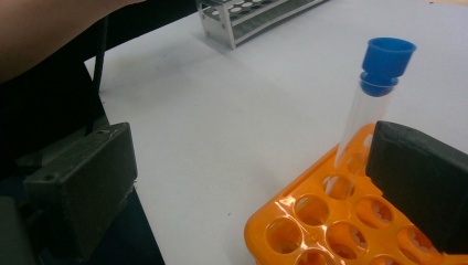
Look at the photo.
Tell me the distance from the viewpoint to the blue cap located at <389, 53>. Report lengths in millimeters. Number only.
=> 88
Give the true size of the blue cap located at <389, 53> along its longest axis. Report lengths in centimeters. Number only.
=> 2.2
